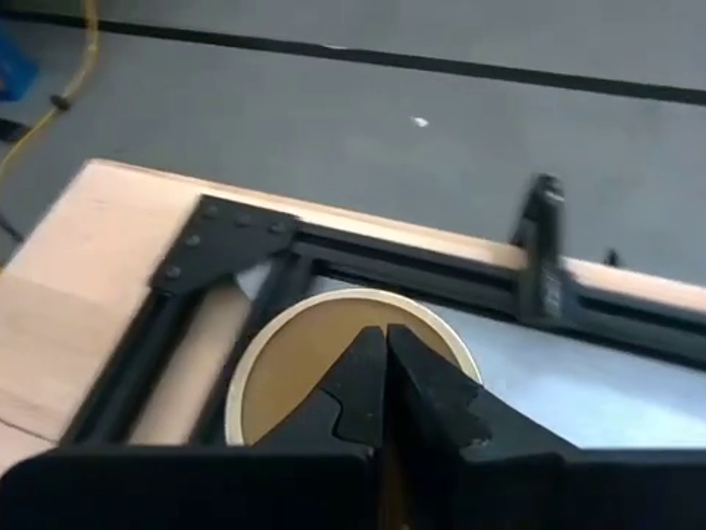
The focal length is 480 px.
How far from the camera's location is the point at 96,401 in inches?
8.33

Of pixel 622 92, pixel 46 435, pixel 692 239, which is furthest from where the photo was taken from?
pixel 622 92

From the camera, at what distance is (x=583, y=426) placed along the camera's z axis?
19.8 centimetres

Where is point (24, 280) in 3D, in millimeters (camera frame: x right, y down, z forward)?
(-186, 9, 263)

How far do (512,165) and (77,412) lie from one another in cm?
131.7

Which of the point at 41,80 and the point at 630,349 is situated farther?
the point at 41,80

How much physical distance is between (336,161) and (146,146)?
642 mm

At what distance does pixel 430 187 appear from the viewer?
1.331 m

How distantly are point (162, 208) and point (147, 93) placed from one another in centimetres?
165.1

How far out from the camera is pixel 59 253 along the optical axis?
10.56 inches

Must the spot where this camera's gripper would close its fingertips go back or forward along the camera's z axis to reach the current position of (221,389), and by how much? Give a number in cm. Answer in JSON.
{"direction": "forward", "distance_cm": 10.3}

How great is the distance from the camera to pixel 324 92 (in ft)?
5.184

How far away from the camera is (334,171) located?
1.394m

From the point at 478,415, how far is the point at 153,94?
6.155ft

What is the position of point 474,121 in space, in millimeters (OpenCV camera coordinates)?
(365, -432, 1444)

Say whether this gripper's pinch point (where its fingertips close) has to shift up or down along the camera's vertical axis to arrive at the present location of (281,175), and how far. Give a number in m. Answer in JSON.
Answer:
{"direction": "up", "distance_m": 0.283}

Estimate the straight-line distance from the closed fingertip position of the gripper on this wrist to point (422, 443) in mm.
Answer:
37

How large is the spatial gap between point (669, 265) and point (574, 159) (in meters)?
0.380

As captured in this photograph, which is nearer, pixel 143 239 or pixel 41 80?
pixel 143 239

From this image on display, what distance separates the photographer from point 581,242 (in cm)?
120.7

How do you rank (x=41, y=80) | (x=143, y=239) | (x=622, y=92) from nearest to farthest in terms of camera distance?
(x=143, y=239) < (x=622, y=92) < (x=41, y=80)

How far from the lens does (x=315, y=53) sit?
169.4 centimetres

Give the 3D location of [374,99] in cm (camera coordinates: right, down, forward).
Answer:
(6.8, -53.2, 153.8)

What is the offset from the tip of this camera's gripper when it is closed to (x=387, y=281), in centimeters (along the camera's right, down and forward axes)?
(0.9, -1.2, 12.8)

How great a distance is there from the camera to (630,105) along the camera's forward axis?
143.0 centimetres

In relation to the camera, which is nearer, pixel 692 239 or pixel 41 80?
pixel 692 239

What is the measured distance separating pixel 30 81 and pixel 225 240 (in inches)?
86.57
